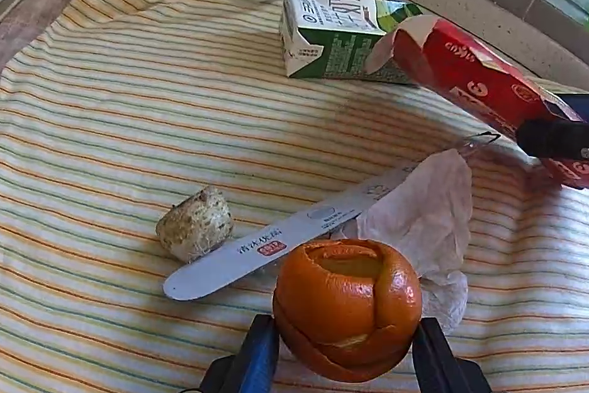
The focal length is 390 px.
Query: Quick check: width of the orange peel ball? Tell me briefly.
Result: Roughly 44 mm.
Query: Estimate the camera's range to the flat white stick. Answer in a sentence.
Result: It's 154 mm away.
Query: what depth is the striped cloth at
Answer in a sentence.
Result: The striped cloth sits about 126 mm away.
